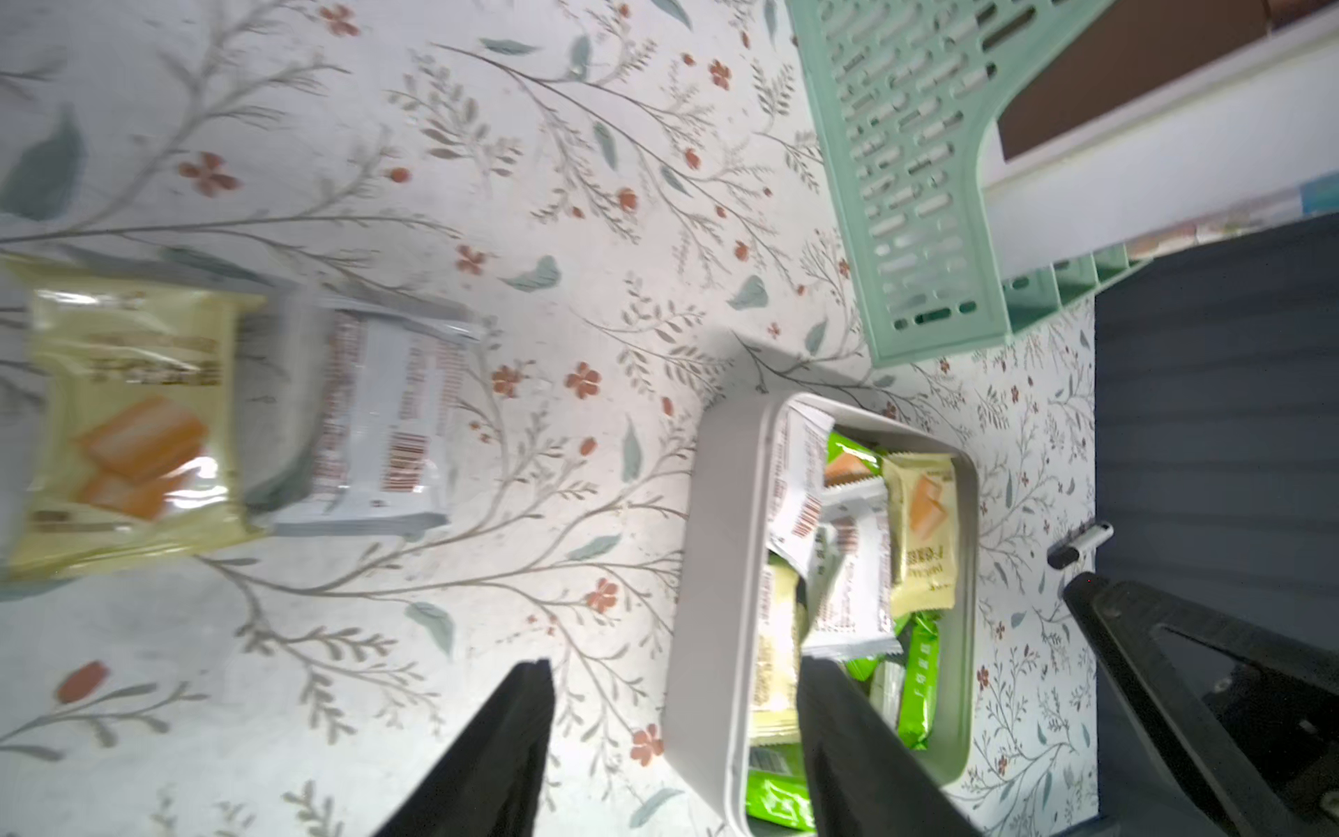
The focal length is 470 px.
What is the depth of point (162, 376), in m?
0.134
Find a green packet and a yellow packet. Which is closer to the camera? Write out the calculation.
Green packet: at (778, 786), depth ≈ 21.9 cm
Yellow packet: at (132, 492), depth ≈ 13.1 cm
Depths: 13.1 < 21.9
Closer to the camera: yellow packet
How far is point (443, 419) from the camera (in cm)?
17.6
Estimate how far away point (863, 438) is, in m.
0.290
